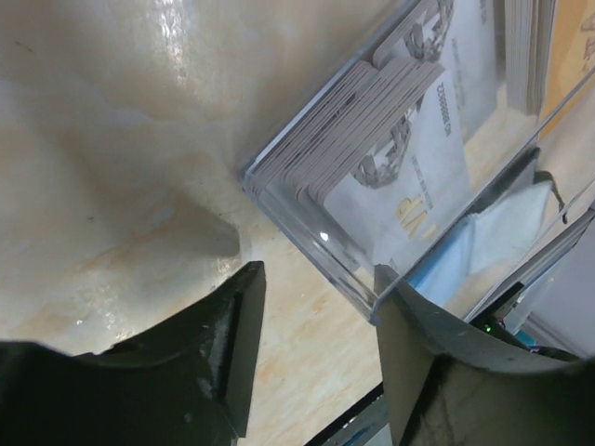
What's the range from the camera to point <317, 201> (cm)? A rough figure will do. 12 centimetres
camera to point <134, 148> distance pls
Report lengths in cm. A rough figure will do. 10 centimetres
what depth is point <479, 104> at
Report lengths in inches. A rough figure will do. 8 inches
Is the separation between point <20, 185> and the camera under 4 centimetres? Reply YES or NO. NO
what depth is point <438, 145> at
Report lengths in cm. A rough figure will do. 13 centimetres
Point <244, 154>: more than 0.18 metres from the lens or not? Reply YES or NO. NO
